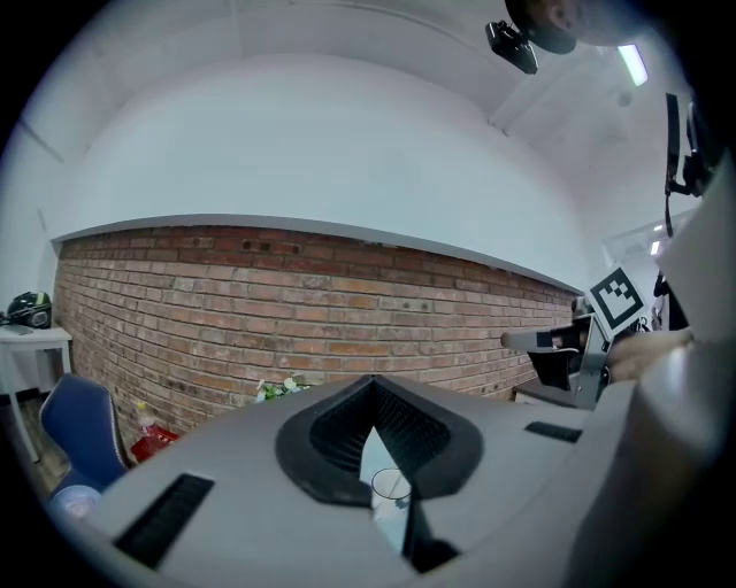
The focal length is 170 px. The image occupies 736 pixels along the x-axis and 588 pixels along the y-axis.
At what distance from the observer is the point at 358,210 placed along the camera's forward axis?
0.524 m

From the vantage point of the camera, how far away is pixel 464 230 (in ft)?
2.031

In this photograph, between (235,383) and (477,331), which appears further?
(477,331)

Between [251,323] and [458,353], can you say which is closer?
[251,323]

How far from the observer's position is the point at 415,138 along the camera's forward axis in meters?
0.634

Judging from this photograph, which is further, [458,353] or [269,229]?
[458,353]

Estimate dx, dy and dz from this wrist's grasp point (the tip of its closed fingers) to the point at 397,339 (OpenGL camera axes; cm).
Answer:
(10.3, -12.7, -53.8)

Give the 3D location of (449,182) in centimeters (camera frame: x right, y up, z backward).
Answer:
(34.9, 47.9, -63.6)

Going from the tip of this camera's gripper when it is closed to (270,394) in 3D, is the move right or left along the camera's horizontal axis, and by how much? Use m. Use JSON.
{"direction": "left", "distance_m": 0.297}

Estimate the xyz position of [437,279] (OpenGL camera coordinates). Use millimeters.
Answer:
(300, 56, -721)

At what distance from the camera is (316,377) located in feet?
1.851

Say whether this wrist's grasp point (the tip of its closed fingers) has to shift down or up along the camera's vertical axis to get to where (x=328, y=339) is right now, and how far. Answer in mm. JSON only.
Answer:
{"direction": "down", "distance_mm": 113}

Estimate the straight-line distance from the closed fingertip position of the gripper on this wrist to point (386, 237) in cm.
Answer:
53.4

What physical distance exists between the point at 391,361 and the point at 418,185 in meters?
0.684

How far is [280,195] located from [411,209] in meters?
0.441

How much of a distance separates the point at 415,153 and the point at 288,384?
99.8 cm

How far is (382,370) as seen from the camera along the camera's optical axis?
2.033 ft

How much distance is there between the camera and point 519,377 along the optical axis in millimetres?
789

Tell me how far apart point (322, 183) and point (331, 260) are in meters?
0.270

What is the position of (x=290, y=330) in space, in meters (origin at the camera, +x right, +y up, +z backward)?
(-0.270, -0.132, -0.566)

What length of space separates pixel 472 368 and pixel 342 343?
619 mm

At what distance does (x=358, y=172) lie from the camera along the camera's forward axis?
54.1 cm

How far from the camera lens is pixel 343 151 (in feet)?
1.769

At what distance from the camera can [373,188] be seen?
546mm

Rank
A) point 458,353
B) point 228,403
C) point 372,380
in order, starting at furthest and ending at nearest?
point 458,353
point 228,403
point 372,380

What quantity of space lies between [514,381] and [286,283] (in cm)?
129.5

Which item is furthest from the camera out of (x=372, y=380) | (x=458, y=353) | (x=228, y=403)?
(x=458, y=353)
